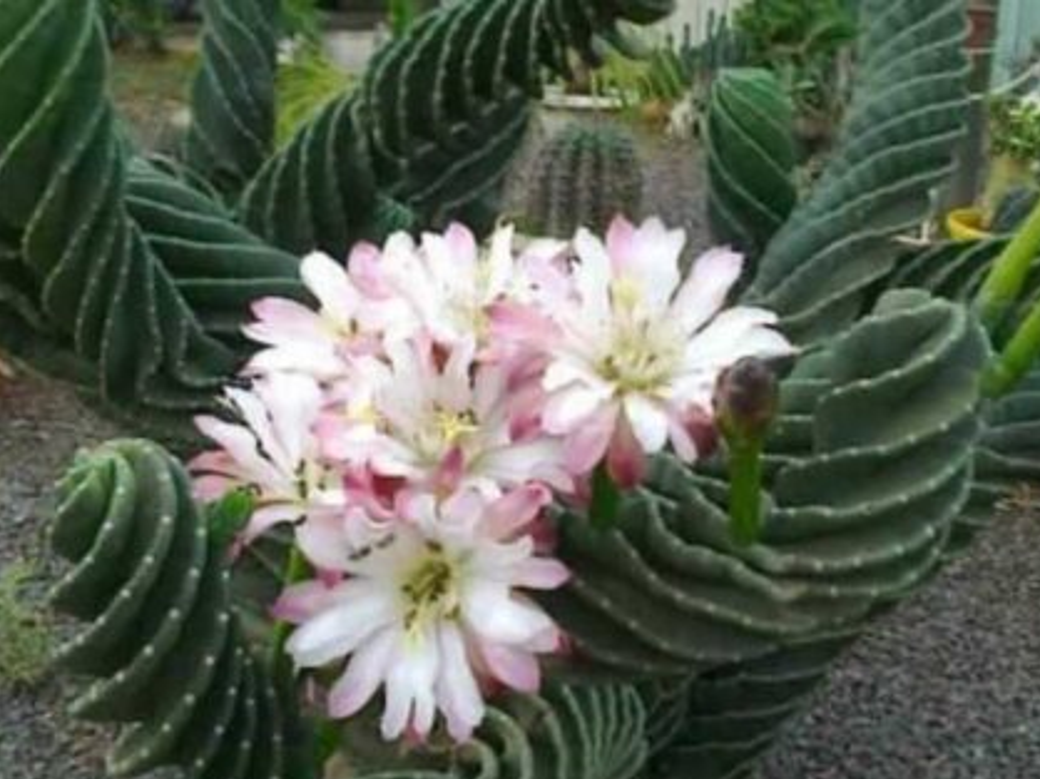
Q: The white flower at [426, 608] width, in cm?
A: The width across the white flower at [426, 608] works out to 8.0 cm.
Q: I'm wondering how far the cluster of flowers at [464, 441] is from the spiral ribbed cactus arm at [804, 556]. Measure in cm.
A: The distance from the spiral ribbed cactus arm at [804, 556] to the cluster of flowers at [464, 441] is 14.1 cm.
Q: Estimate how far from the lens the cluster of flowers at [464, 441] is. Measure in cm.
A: The cluster of flowers at [464, 441] sits 86.4 cm from the camera.
